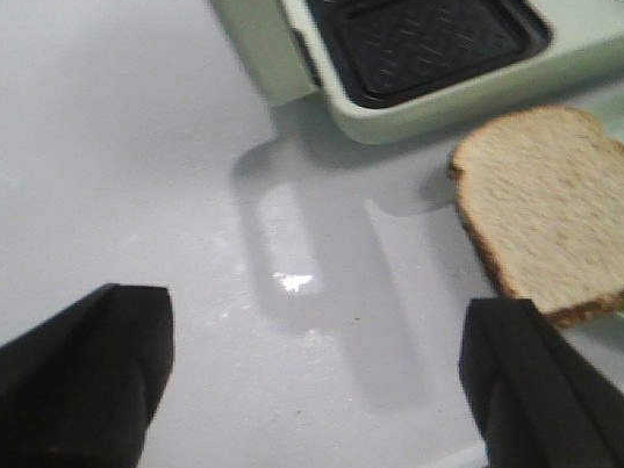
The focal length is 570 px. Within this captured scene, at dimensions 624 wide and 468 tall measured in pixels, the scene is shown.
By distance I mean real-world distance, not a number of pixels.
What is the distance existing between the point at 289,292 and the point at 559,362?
27.2cm

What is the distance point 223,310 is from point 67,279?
12.2 cm

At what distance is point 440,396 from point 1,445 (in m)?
0.26

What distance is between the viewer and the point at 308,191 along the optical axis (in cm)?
39.8

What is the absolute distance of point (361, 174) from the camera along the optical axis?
395 mm

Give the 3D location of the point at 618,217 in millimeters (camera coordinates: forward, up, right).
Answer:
(311, 9, 168)

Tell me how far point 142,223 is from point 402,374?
21.6 centimetres

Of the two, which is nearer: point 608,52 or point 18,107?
point 608,52

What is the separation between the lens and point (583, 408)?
3.16 inches

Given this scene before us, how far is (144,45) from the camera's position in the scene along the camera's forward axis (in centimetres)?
54.3

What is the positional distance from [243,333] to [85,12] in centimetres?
43.6

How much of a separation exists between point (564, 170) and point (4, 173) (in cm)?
42.8

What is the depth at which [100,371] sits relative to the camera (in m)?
0.09

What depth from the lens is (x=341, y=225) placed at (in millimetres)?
375

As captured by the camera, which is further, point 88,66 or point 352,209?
point 88,66

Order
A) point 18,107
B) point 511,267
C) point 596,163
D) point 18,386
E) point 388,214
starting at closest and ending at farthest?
point 18,386
point 511,267
point 596,163
point 388,214
point 18,107

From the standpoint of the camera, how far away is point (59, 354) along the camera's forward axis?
0.283 ft

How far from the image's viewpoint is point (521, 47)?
1.158 feet

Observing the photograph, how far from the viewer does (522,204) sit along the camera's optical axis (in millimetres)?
322

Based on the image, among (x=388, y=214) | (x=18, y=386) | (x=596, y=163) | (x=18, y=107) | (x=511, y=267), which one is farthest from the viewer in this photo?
(x=18, y=107)

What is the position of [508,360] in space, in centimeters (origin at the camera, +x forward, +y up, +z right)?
(9.2, -2.0, 3.1)

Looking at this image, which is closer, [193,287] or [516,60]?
[516,60]

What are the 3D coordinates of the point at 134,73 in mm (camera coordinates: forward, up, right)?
(520, 147, -163)
